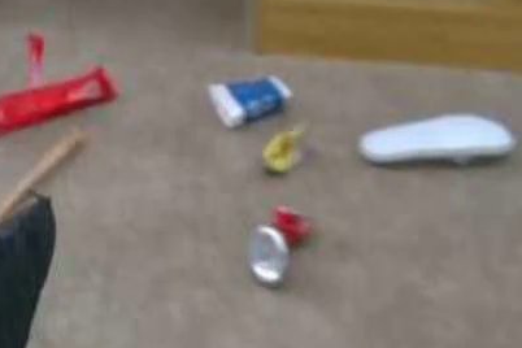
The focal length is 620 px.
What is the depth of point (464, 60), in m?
1.209
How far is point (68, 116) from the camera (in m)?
1.005
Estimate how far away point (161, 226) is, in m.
0.830
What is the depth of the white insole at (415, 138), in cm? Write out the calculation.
Real size ≈ 24.1 cm
Endpoints: (361, 140), (513, 137)
Apparent size = √((513 − 361)² + (140 − 137)²) = 152 px
Depth = focal length × real size / apparent size = 620 × 24.1 / 152 = 98.3 cm
